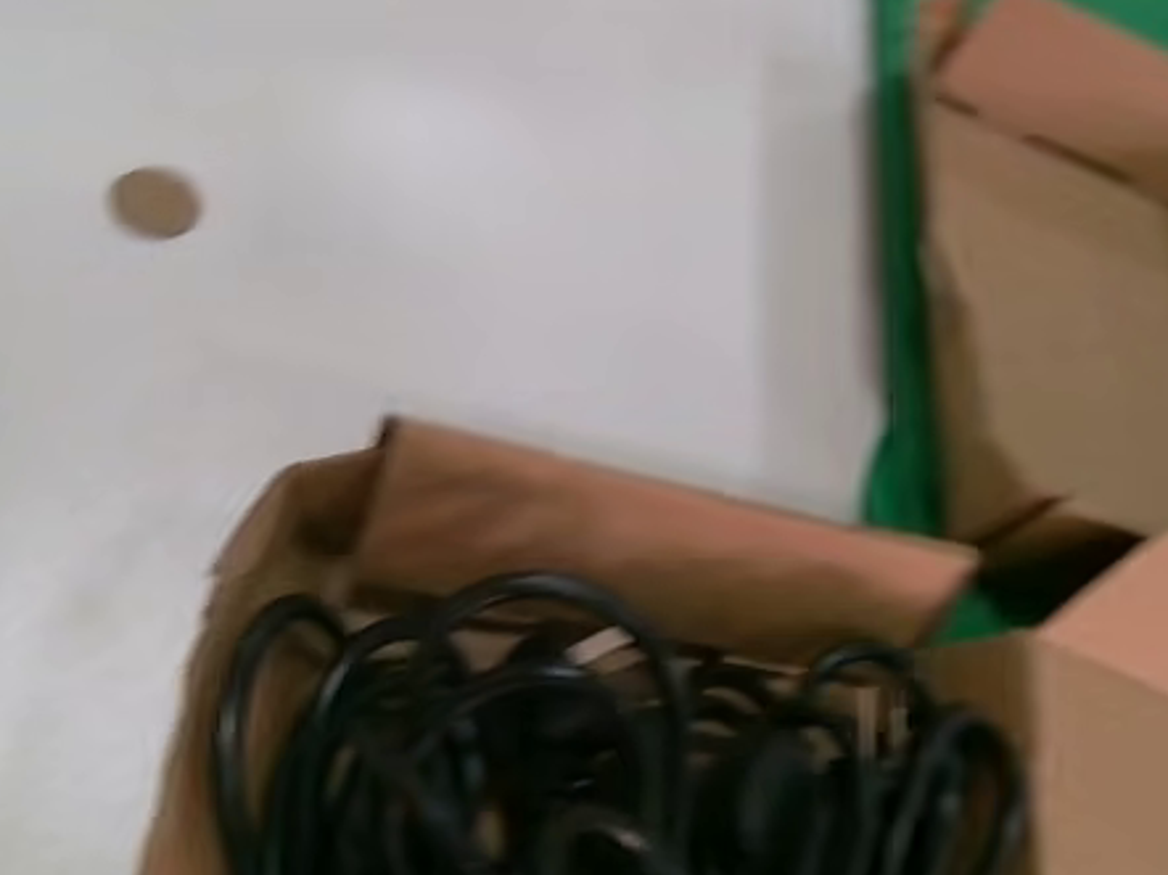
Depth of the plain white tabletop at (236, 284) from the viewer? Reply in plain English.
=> Its depth is about 31.8cm.
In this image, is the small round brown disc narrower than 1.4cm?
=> No
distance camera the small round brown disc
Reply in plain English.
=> Roughly 31.9cm from the viewpoint.
